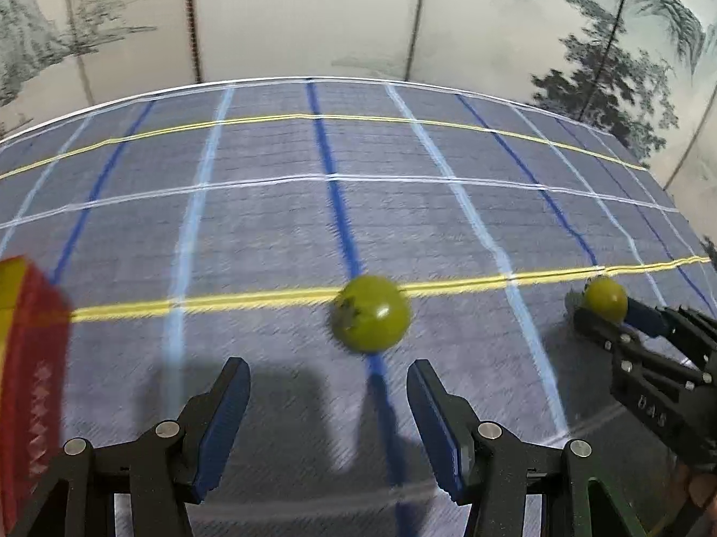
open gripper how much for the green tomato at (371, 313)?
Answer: around 3.6 cm
